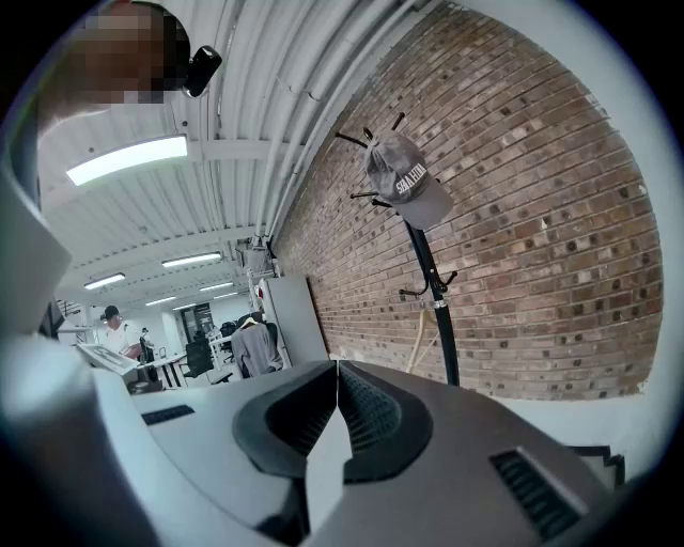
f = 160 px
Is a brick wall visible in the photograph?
Yes, it is.
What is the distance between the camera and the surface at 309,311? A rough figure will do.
~209 cm.
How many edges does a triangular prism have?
Nine edges
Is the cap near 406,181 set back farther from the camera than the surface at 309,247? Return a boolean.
False
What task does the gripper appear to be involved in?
The gripper appears to be being used to hang up or take down a cap at a coat stand.
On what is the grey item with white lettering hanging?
On a black coat stand
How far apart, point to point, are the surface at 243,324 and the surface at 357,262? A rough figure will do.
~133 cm.
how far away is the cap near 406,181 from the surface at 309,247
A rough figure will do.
~180 cm.
